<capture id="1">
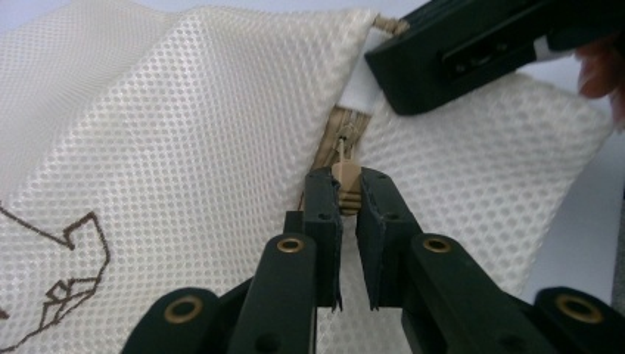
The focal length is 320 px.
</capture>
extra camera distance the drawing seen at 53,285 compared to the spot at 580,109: 0.9 in
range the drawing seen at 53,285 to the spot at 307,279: 5.1 in
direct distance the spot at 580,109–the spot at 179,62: 7.3 in
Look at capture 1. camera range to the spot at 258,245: 5.0 in
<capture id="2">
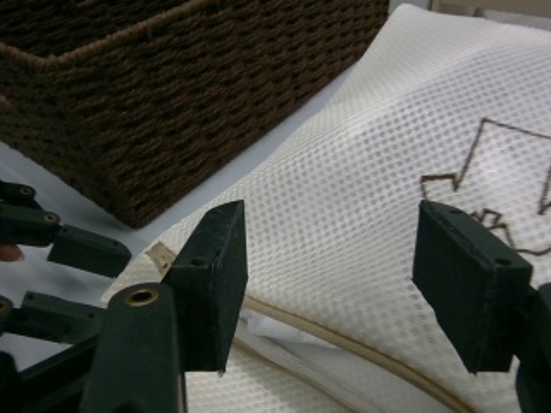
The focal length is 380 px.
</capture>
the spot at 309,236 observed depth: 7.5 in
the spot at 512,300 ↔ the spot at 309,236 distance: 4.9 in
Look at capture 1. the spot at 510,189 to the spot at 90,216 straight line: 7.1 in
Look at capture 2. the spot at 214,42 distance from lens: 9.8 in
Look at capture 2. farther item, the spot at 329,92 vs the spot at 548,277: the spot at 329,92
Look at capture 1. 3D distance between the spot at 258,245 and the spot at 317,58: 3.3 in
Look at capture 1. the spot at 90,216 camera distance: 5.9 in
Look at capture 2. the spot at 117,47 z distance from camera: 8.1 in
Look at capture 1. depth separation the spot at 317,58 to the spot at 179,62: 1.6 in
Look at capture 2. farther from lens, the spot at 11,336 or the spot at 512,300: the spot at 11,336
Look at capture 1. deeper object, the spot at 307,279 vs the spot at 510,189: the spot at 510,189
